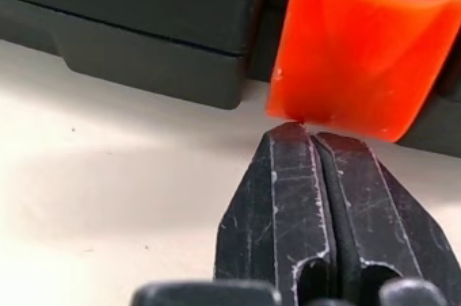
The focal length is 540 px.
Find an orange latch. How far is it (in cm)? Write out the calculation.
Position in the image: (366, 42)
Edge pixels: (286, 22), (444, 59)
Size in pixels = √((444 − 286)² + (59 − 22)²) = 162 px
True size ≈ 2.5 cm
Depth = focal length × true size / size in pixels = 540 × 2.5 / 162 = 8.3 cm
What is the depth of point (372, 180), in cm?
7.5
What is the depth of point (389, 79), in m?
0.09
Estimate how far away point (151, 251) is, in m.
0.11
